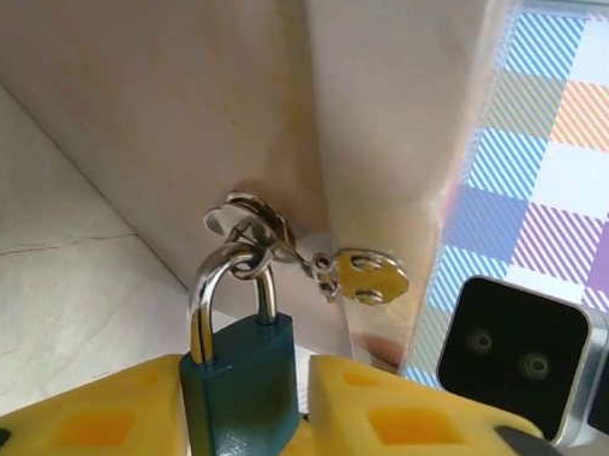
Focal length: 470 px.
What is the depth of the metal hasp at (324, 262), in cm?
8.8
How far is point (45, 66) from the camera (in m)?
0.081
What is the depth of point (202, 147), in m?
0.077
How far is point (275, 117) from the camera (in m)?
0.060
